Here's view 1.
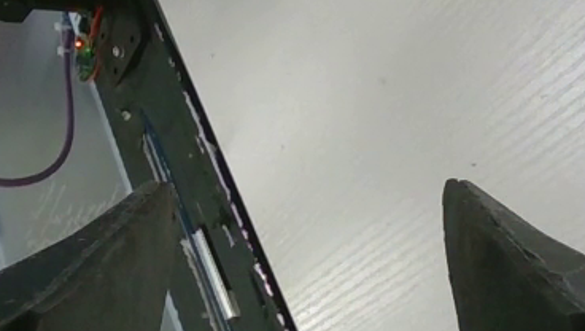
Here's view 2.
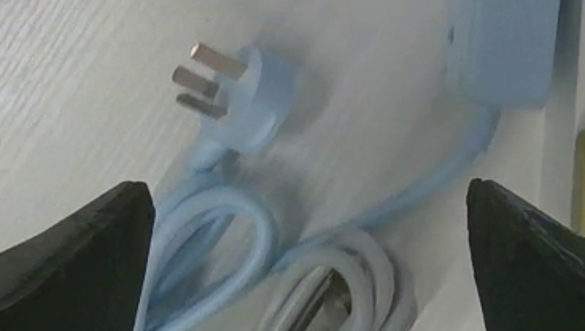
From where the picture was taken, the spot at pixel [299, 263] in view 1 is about 16.8 inches away.
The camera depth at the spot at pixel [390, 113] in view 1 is 14.2 inches.
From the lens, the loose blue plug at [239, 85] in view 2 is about 9.4 inches away.
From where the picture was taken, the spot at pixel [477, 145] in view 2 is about 9.6 inches away.
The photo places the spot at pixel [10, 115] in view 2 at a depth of 10.7 inches.
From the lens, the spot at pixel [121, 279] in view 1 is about 4.4 inches away.
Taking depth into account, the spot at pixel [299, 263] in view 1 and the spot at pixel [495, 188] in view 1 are 6.0 inches apart.
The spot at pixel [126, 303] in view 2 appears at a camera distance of 5.2 inches.
